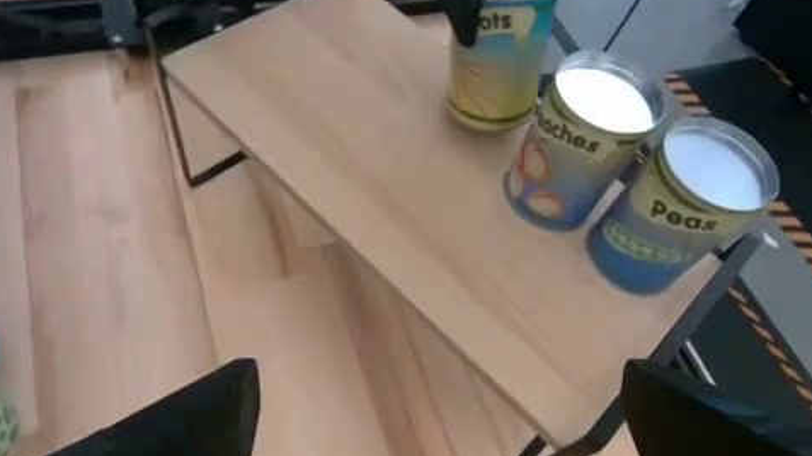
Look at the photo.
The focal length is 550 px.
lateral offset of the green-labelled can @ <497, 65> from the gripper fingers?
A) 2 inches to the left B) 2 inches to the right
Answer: B)
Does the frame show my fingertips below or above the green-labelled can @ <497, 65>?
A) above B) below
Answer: B)
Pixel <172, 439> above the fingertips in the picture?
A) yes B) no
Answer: B)
